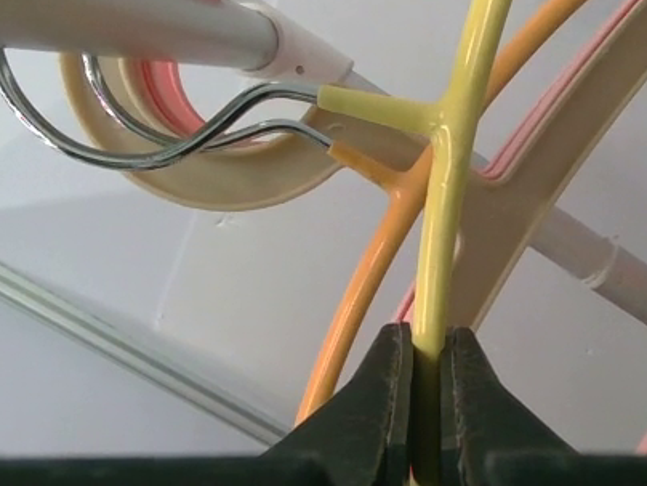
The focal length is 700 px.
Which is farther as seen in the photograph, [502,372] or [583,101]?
[502,372]

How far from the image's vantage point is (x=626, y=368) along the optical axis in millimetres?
547

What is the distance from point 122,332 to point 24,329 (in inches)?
4.60

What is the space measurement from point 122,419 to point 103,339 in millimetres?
104

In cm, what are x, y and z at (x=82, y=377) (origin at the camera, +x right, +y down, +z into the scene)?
(-29.6, 17.0, 92.6)

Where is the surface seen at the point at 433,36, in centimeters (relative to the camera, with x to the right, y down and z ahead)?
(6.8, -12.6, 42.1)

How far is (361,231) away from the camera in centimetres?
58.5

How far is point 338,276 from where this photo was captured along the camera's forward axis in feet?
2.116

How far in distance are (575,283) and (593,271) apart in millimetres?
256

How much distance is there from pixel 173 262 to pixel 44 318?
27.6 cm

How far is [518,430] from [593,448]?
64.9cm

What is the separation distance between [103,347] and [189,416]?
0.458 feet

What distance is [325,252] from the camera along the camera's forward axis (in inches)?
24.75

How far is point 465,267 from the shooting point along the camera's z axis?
0.178 metres

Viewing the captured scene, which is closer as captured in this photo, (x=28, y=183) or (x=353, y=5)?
(x=353, y=5)

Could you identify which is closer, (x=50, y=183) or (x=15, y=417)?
(x=50, y=183)

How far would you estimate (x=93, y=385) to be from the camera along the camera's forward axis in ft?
3.034

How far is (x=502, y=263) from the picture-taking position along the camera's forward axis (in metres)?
0.179

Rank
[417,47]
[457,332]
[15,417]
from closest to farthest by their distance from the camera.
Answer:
[457,332] → [417,47] → [15,417]

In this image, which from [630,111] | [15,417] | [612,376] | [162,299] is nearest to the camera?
[630,111]

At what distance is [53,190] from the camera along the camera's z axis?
29.71 inches

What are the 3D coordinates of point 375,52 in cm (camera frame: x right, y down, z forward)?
(3.5, -12.3, 45.1)

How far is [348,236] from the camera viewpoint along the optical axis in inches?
23.51
